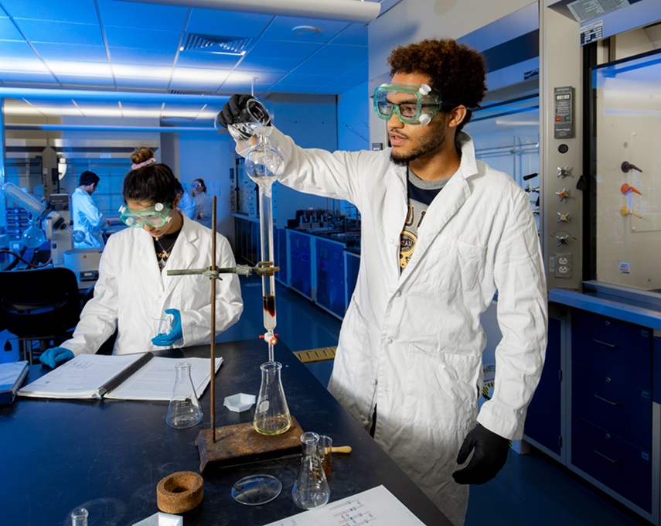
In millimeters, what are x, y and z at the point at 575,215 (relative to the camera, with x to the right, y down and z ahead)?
(1180, -229, 2477)

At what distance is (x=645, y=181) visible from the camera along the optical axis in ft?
7.74

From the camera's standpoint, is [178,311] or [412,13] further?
[412,13]

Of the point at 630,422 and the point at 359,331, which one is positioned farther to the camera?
the point at 630,422

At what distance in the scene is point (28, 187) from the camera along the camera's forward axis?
9203 mm

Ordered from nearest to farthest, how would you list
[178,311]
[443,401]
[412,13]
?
[443,401]
[178,311]
[412,13]

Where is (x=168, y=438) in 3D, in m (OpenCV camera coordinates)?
(-0.39, 0.42, 1.23)

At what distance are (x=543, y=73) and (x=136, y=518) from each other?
2456mm

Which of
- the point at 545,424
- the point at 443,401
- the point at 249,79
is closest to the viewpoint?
the point at 443,401

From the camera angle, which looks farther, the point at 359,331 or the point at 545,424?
the point at 545,424

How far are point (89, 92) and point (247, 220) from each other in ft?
10.4

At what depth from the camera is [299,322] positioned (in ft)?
17.5

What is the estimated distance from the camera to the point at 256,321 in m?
5.38

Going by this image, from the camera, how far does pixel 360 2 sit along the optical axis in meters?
3.24

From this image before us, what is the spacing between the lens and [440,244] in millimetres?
1497

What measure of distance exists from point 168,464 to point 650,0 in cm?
236

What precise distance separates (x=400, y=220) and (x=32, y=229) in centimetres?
478

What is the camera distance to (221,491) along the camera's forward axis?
39.7 inches

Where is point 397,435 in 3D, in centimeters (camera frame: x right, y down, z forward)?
(20, 51, 151)

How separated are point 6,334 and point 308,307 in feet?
10.2

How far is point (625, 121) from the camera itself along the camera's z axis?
237cm

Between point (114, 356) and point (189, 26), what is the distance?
3652mm

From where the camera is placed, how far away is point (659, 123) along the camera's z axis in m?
2.26
